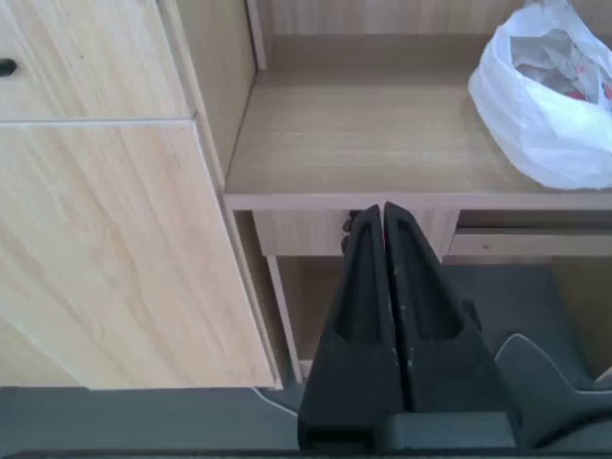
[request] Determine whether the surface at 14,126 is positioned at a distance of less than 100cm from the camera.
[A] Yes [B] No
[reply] [A]
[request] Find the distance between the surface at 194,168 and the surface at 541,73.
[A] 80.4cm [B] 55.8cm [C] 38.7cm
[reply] [B]
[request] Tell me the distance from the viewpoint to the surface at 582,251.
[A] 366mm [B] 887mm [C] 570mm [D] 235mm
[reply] [C]
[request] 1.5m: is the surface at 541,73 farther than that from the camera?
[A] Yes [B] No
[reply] [B]
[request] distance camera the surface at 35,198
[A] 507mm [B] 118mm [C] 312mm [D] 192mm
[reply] [A]
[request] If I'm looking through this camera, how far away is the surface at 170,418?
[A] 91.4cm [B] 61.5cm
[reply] [A]
